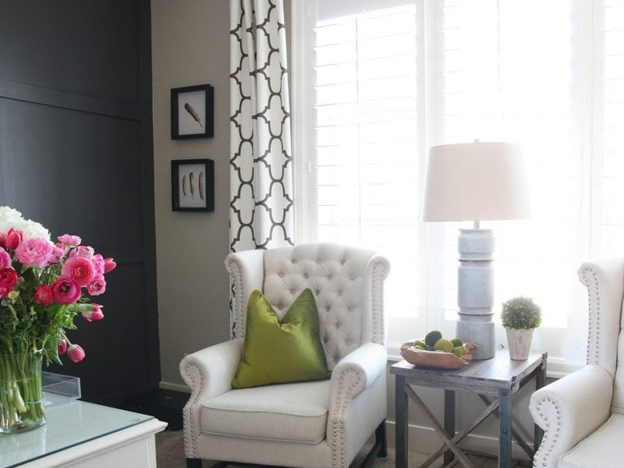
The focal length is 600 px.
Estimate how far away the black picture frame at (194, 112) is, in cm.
366.6
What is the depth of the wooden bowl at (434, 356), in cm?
236.5
